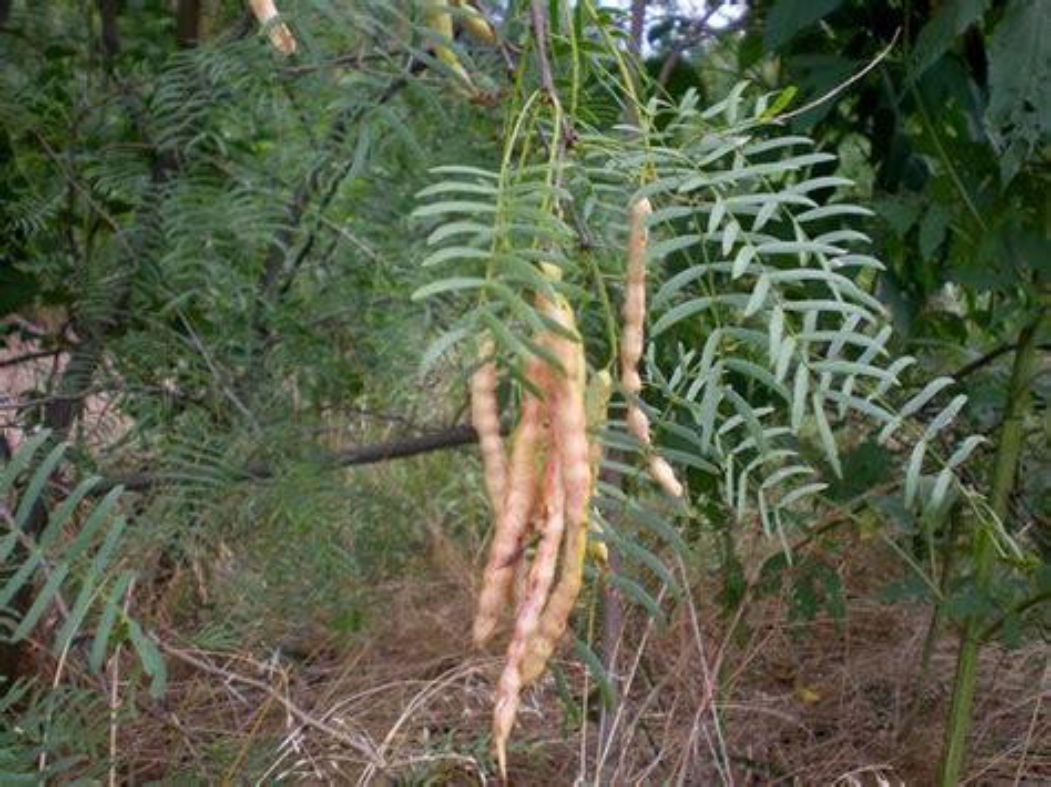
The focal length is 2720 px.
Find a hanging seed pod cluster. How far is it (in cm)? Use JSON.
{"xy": [550, 479], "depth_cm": 87.9}
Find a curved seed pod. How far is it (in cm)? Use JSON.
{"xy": [575, 502], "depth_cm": 87.6}
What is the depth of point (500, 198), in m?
0.96
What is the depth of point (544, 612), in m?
0.91
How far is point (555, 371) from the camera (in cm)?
88.8
